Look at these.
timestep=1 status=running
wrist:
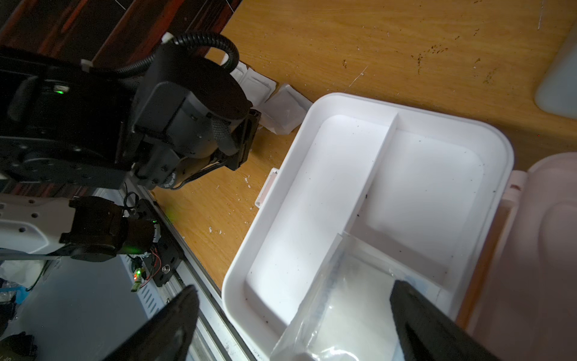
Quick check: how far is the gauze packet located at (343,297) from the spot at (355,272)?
About 0.8 inches
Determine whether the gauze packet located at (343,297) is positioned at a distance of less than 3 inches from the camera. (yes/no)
No
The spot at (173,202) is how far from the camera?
About 17.2 inches
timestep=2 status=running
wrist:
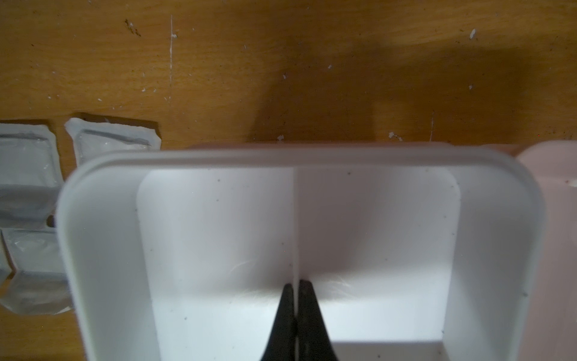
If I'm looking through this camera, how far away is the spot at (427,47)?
About 7.7 inches
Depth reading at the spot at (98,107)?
About 8.5 inches
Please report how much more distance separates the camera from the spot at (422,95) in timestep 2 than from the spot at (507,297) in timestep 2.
About 5.2 inches
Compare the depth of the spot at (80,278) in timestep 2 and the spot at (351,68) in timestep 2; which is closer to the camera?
The spot at (80,278) in timestep 2
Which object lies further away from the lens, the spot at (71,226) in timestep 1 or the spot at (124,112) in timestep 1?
The spot at (71,226) in timestep 1
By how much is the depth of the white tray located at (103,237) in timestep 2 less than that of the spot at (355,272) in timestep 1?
3.6 inches
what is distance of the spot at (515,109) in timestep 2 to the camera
About 8.1 inches
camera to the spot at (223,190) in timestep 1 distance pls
About 15.4 inches
